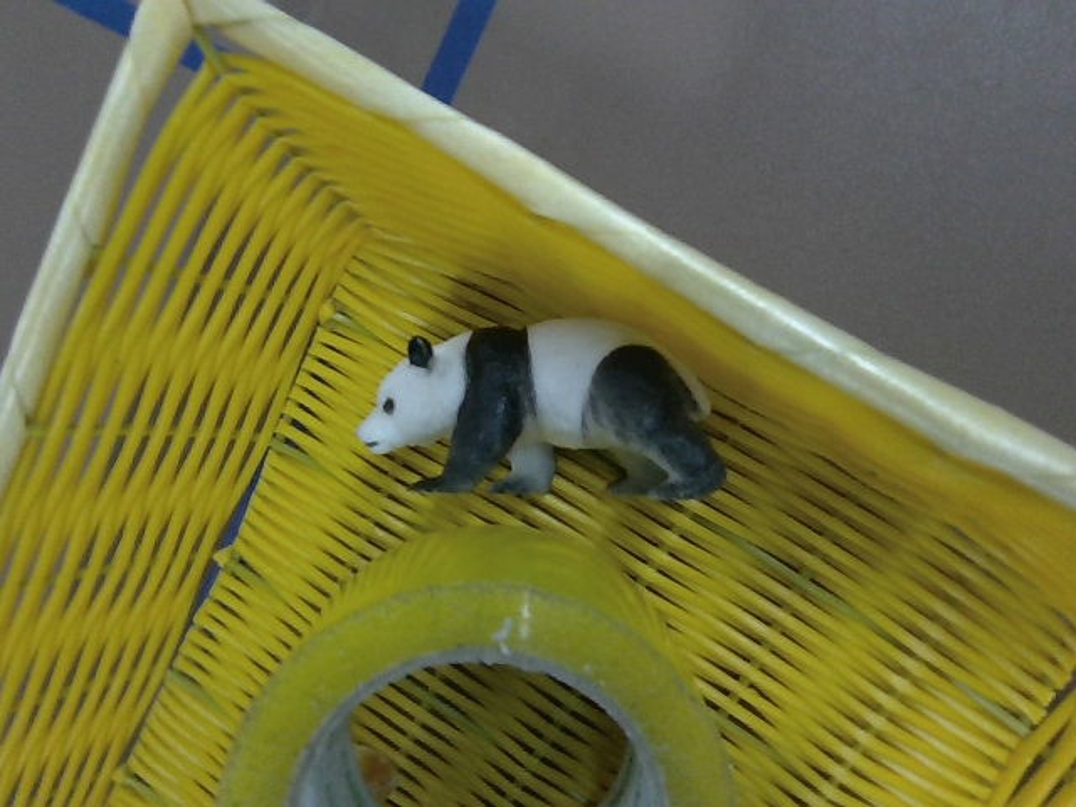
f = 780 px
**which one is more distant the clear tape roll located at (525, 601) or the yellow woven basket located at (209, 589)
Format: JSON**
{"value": "yellow woven basket"}

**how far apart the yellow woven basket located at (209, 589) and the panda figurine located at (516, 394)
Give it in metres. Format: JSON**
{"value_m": 0.129}

